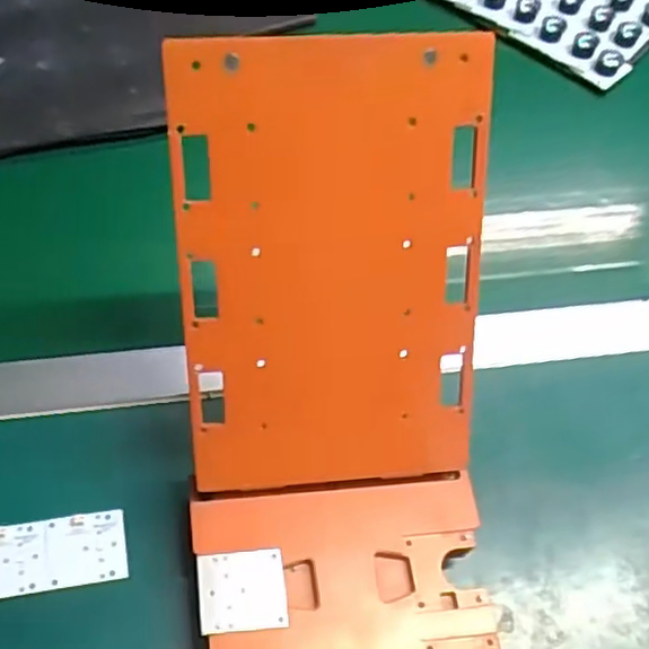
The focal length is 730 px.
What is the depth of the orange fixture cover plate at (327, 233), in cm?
38.4
